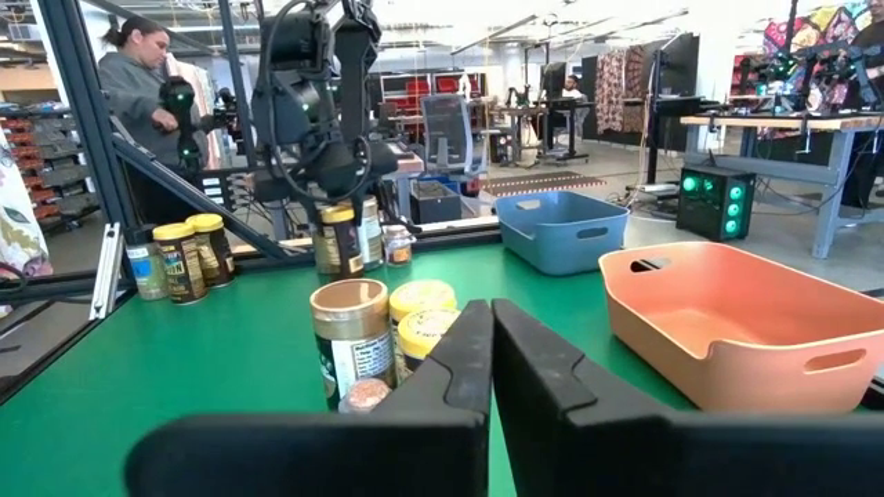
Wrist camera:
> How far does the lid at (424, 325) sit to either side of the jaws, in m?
left: 0.021 m
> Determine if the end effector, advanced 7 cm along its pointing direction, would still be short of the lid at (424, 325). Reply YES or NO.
YES
